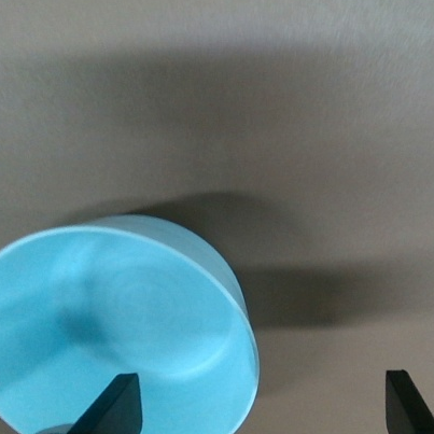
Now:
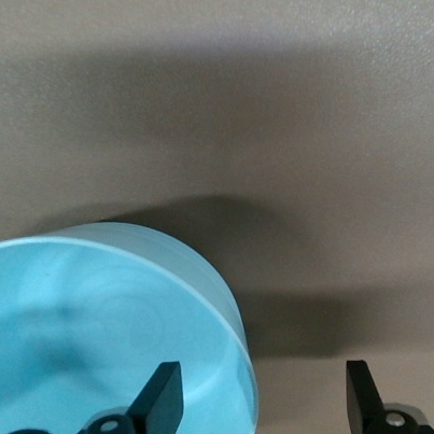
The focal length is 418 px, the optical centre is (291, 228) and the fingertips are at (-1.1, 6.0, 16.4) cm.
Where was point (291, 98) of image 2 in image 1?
[291, 99]
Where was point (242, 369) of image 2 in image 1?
[246, 344]
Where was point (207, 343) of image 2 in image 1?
[215, 319]
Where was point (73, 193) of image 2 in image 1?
[97, 189]
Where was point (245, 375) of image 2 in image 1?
[248, 349]
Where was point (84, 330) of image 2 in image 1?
[105, 308]
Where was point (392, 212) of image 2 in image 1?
[386, 199]
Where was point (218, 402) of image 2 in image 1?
[222, 374]
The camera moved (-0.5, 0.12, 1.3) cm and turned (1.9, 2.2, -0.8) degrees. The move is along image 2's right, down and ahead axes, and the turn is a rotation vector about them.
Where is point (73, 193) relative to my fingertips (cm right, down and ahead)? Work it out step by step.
In image 1: (97, 189)
Lens distortion: small
Corrected for the turn = (97, 189) rotated by (-1.9, -2.2, 0.8) degrees = (78, 199)
Disparity in y = 199 - 193 = 6 px, too small to triangulate
Estimated depth: about 16.3 cm
Right of the camera = (x - centre x) * depth / focal length = (73 - 291) * 16.3 / 418 = -8.5 cm
Down from the camera = (y - centre y) * depth / focal length = (193 - 228) * 16.3 / 418 = -1.4 cm
From the fingertips = (right, down, depth) - fingertips = (-8.5, -1.4, 16.3) - (-1.1, 6.0, 16.4) = (-7.4, -7.4, -0.1) cm
Would closing now pinch that exact spot? no
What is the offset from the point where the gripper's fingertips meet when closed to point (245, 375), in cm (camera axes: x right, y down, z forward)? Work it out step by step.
In image 1: (248, 349)
Lens distortion: small, but the parallax is too slight for a reliable depth
Estimated depth: about 15.9 cm
Right of the camera = (x - centre x) * depth / focal length = (245 - 291) * 15.9 / 418 = -1.7 cm
Down from the camera = (y - centre y) * depth / focal length = (375 - 228) * 15.9 / 418 = 5.6 cm
From the fingertips = (right, down, depth) - fingertips = (-1.7, 5.6, 15.9) - (-1.1, 6.0, 16.4) = (-0.6, -0.4, -0.5) cm
Would closing now pinch that exact spot? yes
